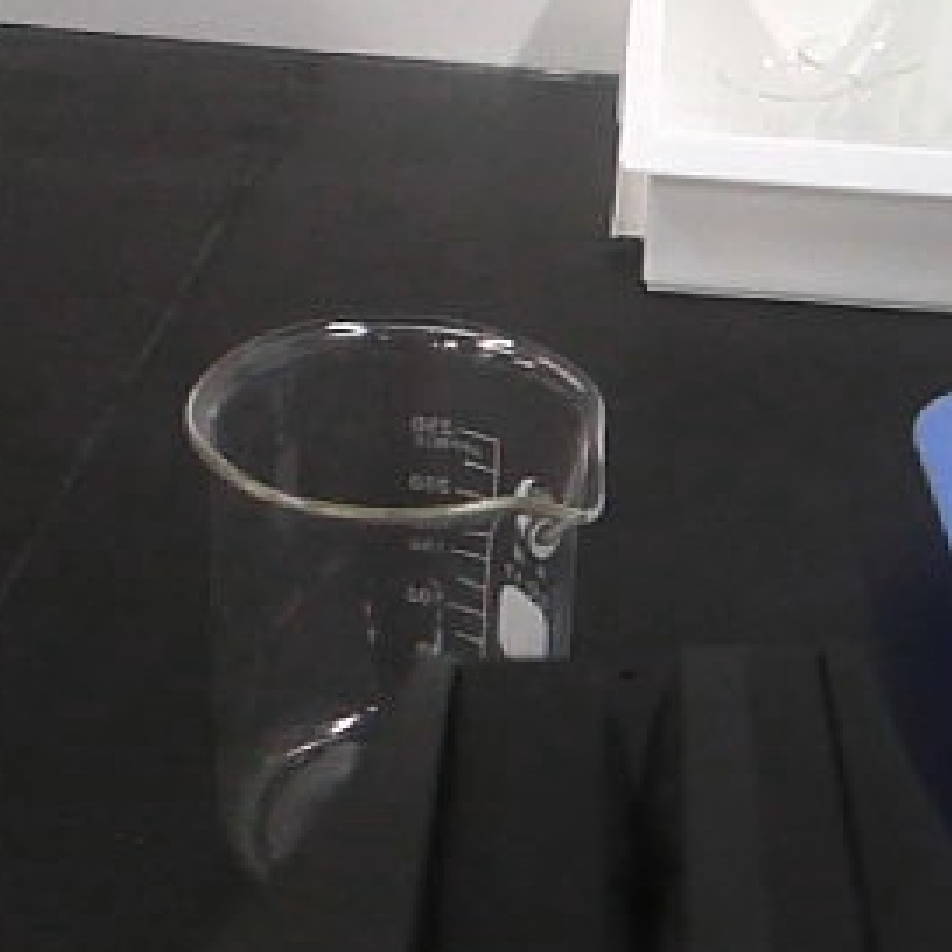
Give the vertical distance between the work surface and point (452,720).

18.8 cm

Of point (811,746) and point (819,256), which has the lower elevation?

point (819,256)

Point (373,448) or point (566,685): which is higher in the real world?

point (566,685)

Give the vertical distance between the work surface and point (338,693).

5.4 cm

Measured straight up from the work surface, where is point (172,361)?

0.0 cm

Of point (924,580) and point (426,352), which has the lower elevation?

point (924,580)

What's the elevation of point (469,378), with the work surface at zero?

9.0 cm

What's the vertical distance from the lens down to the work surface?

25.5 cm

